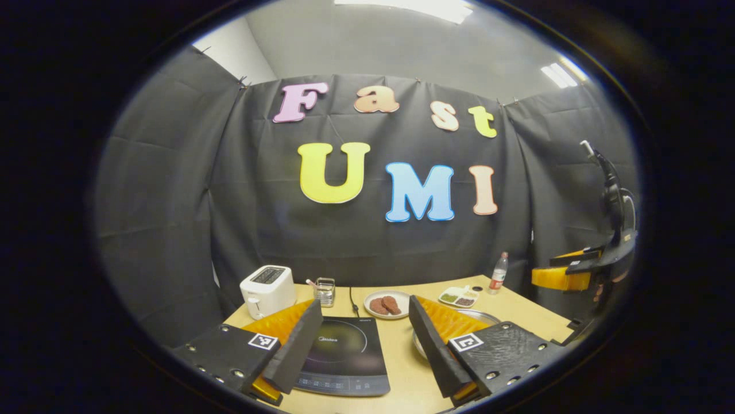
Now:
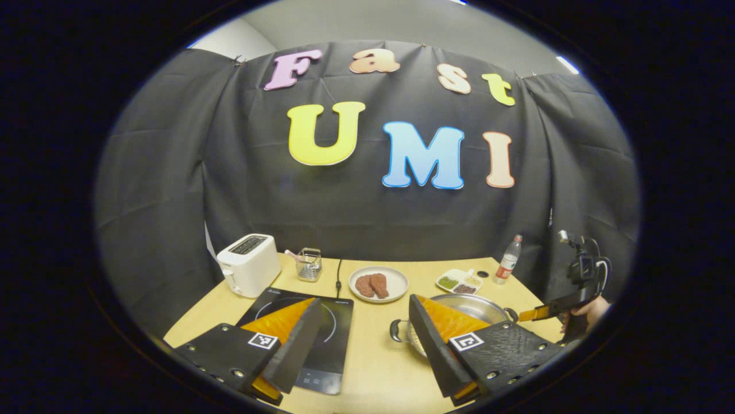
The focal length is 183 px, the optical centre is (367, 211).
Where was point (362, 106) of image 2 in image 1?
[367, 147]
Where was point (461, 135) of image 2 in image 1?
[451, 172]
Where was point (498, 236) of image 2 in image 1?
[487, 256]
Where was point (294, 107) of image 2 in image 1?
[304, 144]
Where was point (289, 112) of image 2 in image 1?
[300, 149]
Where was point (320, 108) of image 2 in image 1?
[329, 147]
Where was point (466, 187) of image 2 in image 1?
[456, 217]
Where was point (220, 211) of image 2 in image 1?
[227, 241]
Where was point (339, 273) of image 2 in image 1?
[351, 299]
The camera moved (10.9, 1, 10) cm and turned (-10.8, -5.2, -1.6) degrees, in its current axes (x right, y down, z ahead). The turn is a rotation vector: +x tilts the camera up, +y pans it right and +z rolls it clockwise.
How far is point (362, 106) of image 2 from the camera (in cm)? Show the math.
Match in image 1: (367, 147)
Lens distortion: too large to triangulate
Depth by eye ≈ 70.2 cm
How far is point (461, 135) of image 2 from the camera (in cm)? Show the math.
Match in image 1: (451, 172)
Lens distortion: too large to triangulate
Depth by eye ≈ 72.5 cm
